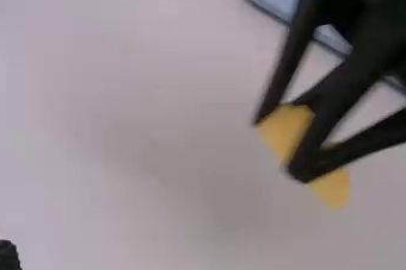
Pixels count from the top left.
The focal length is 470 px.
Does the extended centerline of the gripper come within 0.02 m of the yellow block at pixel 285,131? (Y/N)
N
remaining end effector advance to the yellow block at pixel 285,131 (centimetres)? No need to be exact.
12 cm
